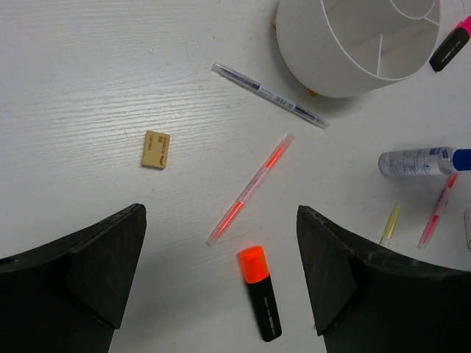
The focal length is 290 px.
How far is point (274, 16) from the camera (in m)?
0.327
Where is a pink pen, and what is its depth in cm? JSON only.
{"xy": [444, 198], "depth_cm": 42.5}
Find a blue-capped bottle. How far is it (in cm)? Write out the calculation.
Pixel: (437, 161)
Opposite edges: (424, 149), (425, 175)
Apparent size = √((425 - 424)² + (175 - 149)²) = 26 px
Real size ≈ 3.0 cm
Depth = focal length · real size / apparent size = 290 · 3.0 / 26 = 33.5 cm
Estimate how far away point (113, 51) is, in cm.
26.7
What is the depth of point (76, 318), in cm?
8.5
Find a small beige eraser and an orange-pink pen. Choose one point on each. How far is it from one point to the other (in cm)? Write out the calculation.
Small beige eraser: pixel (156, 145), depth ≈ 27.0 cm
Orange-pink pen: pixel (282, 147), depth ≈ 32.9 cm
Offset across the image ≈ 12.8 cm
Depth offset = 32.9 - 27.0 = 5.9 cm
Straight-line distance = √(offset across the image² + depth offset²) = √(12.8² + 5.9²) = 14.1 cm
